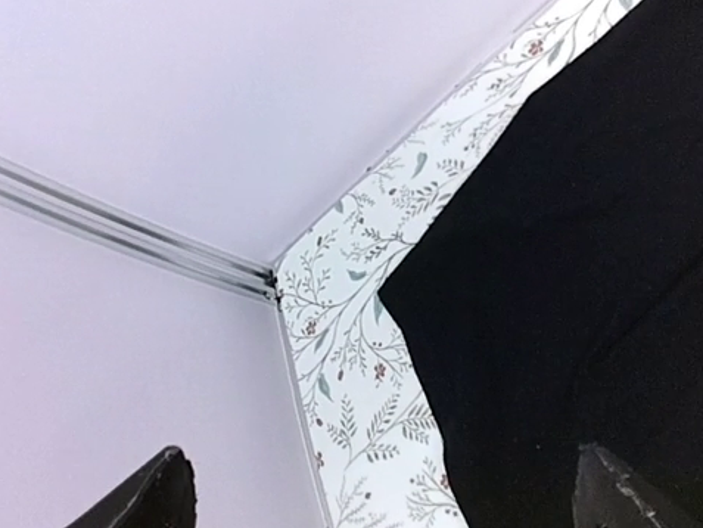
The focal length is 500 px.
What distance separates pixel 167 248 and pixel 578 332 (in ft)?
1.376

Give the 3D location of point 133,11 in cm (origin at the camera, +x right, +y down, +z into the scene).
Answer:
(-17.7, -19.6, 33.9)

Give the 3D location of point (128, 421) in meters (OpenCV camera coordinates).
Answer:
(-0.191, 0.136, 0.391)

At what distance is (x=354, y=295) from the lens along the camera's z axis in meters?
0.466

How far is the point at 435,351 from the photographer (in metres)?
0.377

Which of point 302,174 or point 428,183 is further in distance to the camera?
point 302,174

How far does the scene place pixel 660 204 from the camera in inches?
11.01

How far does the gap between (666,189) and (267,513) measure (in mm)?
419

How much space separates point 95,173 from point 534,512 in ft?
1.549

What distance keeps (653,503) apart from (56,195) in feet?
1.709

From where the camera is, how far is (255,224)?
55.1 centimetres

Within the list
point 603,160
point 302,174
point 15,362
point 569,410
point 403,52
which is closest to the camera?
point 569,410

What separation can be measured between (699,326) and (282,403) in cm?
40.7

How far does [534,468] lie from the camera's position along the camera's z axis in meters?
0.292

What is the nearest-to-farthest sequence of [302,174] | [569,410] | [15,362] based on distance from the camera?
[569,410], [15,362], [302,174]

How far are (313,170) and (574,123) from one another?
0.266 m

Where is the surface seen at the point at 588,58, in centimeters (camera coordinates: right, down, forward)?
(19.0, -16.3, 34.8)

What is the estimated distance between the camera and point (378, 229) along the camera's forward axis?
47.1 cm

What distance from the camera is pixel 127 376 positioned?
1.372 ft

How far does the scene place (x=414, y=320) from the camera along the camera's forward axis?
40.0 centimetres

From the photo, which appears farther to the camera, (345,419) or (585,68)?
(345,419)

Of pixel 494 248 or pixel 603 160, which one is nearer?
pixel 603 160

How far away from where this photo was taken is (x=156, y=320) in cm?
48.2
